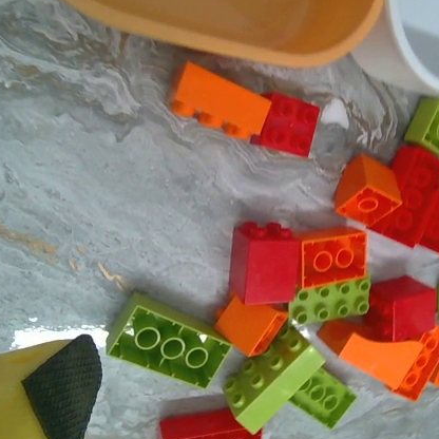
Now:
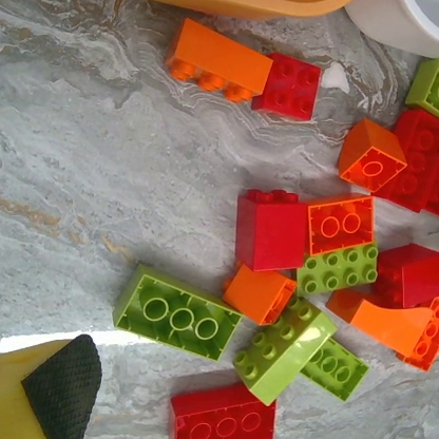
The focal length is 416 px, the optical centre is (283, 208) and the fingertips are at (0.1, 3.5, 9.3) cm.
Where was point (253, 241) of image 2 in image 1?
[246, 274]
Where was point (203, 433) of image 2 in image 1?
out of view
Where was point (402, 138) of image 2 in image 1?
[399, 175]
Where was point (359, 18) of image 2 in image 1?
[360, 58]
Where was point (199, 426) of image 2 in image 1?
out of view
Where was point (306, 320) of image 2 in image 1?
[295, 351]
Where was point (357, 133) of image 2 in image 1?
[354, 169]
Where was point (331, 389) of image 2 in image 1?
[319, 417]
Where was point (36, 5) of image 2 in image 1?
[44, 44]
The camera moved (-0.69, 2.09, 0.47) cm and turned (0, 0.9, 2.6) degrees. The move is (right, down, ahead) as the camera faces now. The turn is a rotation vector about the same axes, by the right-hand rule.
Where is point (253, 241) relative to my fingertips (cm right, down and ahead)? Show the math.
Match in image 1: (246, 274)
Lens distortion: small
Without the rotation = (246, 274) rotated by (0, -0.9, -2.6) degrees = (242, 276)
Disparity in y = 276 − 241 = 35 px
Pixels from centre = 276 − 208 = 68 px
Depth = (focal length × move down − pixels from centre × move ahead) / disparity = (416 × 2.09 − 68 × 0.47) / 35 = (869.44 − 31.96) / 35 = 837.48 / 35 = 23.9 cm
Right of the camera = (x − centre x) × depth / focal length = (253 − 283) × 23.9 / 416 = -1.7 cm
Down from the camera = (y − centre y) × depth / focal length = (241 − 208) × 23.9 / 416 = 1.9 cm
Offset = (right, down, depth) − fingertips = (-1.7, 1.9, 23.9) − (0.1, 3.5, 9.3) = (-1.8, -1.6, 14.6) cm
Is that point where the fingertips would close? no
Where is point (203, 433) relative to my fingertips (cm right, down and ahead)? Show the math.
Match in image 1: out of view, so can't triangulate
Depth by eye ≈ 24.6 cm
Right of the camera = (x − centre x) × depth / focal length = (203 − 283) × 24.6 / 416 = -4.7 cm
Down from the camera = (y − centre y) × depth / focal length = (433 − 208) × 24.6 / 416 = 13.3 cm
Offset = (right, down, depth) − fingertips = (-4.7, 13.3, 24.6) − (0.1, 3.5, 9.3) = (-4.8, 9.8, 15.3) cm
Is that point where the fingertips would close? no
